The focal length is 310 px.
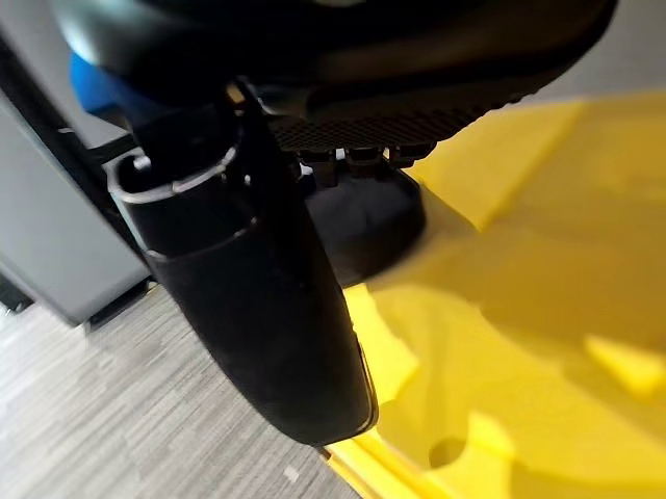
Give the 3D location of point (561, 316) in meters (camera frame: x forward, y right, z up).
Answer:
(0.167, 0.123, -0.030)

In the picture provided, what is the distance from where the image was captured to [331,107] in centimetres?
5.8

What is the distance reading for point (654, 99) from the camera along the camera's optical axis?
0.293m

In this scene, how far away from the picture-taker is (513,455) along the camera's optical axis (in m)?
0.131

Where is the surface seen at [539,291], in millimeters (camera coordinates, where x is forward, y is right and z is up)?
(184, 122, -19)

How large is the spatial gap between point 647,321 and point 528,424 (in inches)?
3.05

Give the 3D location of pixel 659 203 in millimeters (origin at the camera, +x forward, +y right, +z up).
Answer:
(196, 208, 36)

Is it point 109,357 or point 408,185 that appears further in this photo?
point 109,357

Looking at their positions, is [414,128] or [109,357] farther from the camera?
[109,357]

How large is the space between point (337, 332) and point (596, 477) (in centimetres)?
12.1

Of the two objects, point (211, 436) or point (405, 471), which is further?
point (211, 436)

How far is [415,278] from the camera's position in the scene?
237mm

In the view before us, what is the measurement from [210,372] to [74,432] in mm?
555

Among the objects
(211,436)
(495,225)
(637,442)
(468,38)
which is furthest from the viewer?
(211,436)

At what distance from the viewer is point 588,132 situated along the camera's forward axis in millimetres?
294

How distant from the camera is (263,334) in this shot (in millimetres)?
70

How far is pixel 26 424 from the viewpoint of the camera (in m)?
1.256

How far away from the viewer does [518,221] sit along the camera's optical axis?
0.238 m

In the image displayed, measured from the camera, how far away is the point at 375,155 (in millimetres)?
137

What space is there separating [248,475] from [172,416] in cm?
41.0

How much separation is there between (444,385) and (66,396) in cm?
172.2

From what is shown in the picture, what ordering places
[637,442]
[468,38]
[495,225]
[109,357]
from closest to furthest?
[468,38] < [637,442] < [495,225] < [109,357]

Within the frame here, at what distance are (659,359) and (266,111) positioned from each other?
185mm
